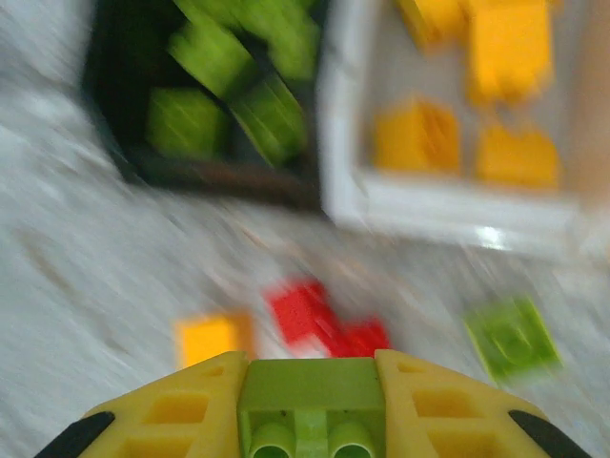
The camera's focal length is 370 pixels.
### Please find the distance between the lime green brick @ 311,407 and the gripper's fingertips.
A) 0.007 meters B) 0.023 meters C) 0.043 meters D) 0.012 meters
B

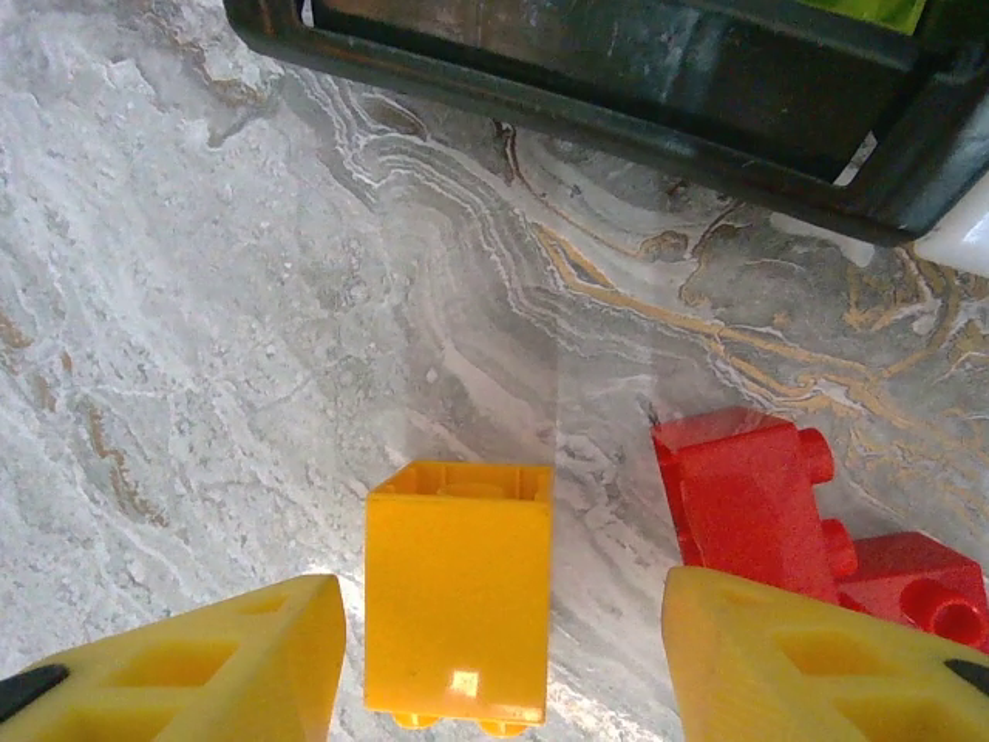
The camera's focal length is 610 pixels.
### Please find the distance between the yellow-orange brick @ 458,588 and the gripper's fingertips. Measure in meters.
0.011 meters

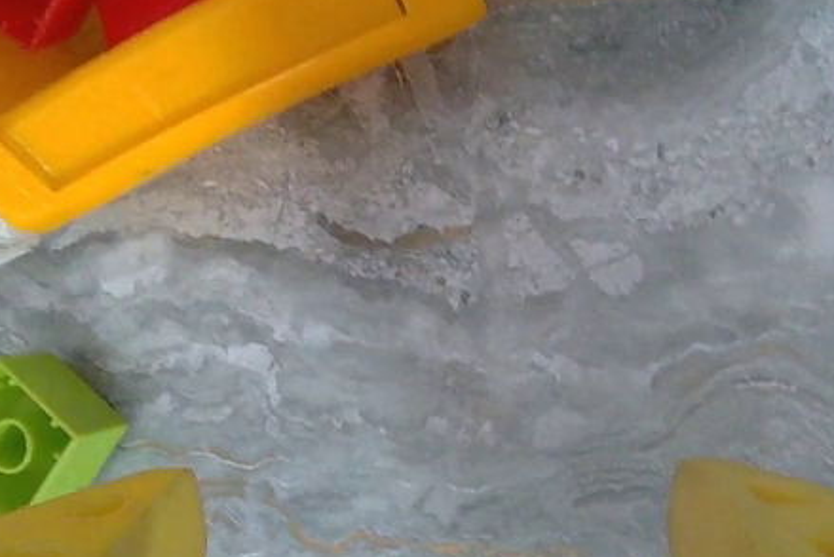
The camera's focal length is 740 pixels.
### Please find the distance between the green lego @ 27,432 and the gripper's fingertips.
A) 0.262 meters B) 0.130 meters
B

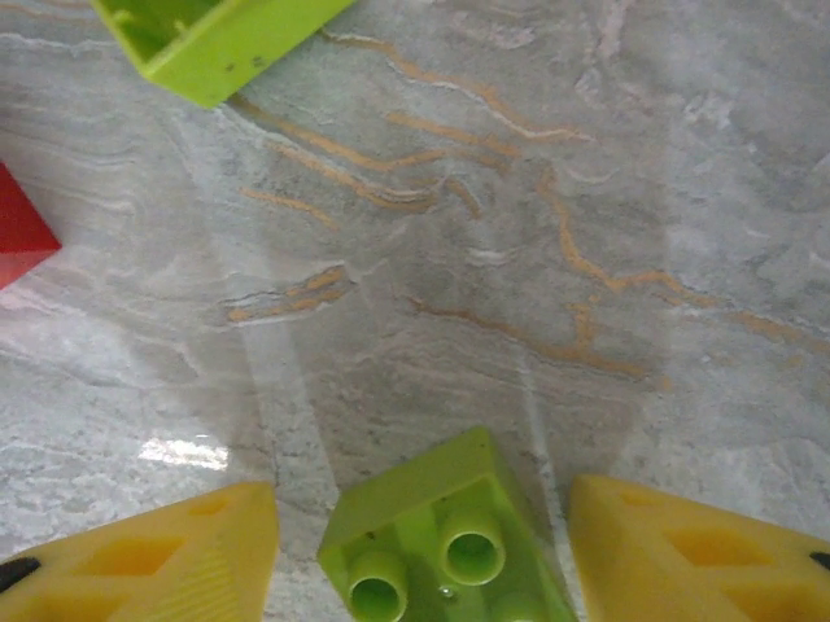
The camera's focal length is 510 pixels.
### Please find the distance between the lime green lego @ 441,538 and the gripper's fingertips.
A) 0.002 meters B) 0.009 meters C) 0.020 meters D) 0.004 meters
C

